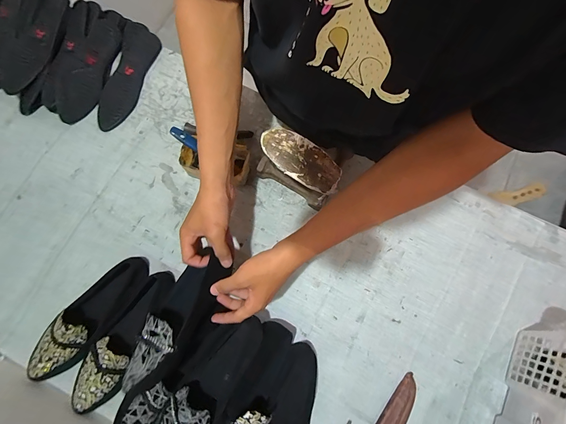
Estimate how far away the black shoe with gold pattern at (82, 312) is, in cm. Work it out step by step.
Endpoints: (143, 257), (29, 379)
Physical span: about 29.5 cm
Span in the image = sqrt((143 - 29)^2 + (379 - 257)^2) = 167 px
Focal length: about 300 px
Depth = focal length * physical span / span in the image = 300 * 29.5 / 167 = 53.0 cm
